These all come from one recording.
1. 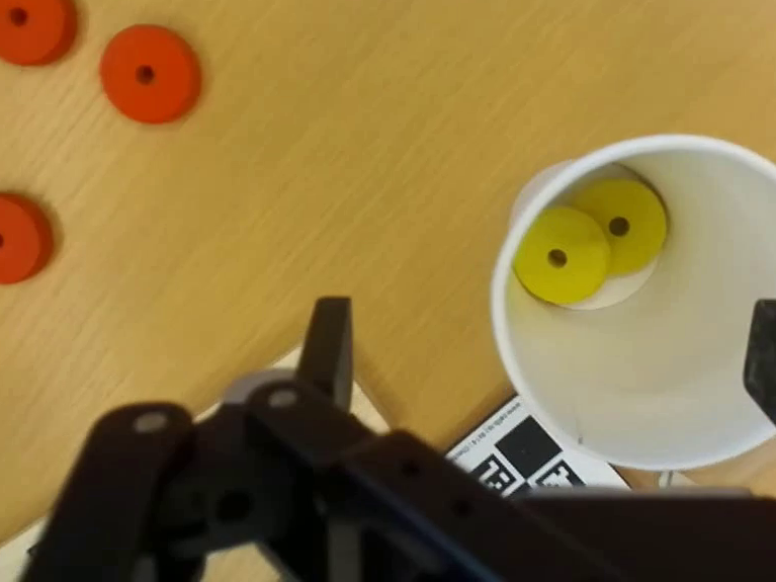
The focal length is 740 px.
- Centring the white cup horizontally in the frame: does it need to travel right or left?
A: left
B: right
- A: left
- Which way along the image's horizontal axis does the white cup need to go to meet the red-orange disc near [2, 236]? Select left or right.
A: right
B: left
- B: left
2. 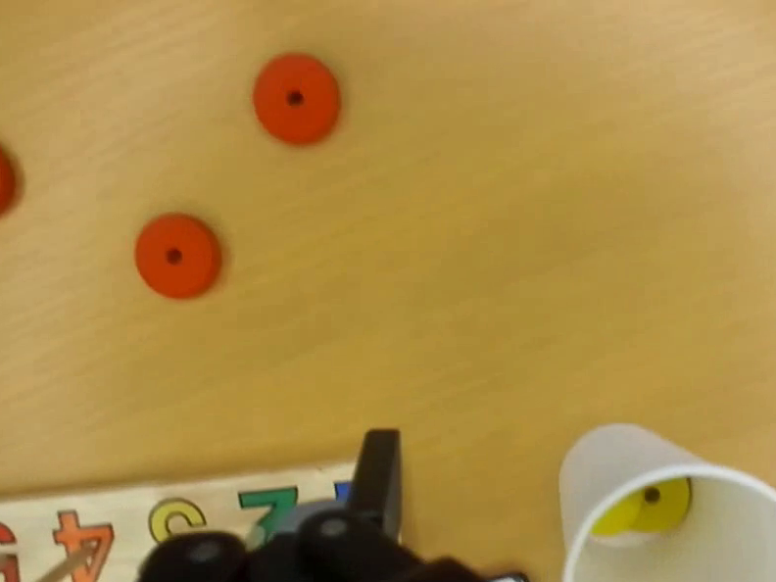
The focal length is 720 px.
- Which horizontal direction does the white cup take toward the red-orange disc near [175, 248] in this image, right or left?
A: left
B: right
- A: left
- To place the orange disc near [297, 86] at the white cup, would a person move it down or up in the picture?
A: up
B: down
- B: down
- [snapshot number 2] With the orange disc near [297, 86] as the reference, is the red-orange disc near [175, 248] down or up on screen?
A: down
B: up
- A: down
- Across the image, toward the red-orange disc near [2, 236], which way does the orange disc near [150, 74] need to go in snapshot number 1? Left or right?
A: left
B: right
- A: left
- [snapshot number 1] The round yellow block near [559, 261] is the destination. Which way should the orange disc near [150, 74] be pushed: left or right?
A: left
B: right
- B: right
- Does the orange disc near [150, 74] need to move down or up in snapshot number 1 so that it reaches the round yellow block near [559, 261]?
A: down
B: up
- A: down
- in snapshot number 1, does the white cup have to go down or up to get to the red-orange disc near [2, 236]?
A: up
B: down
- A: up
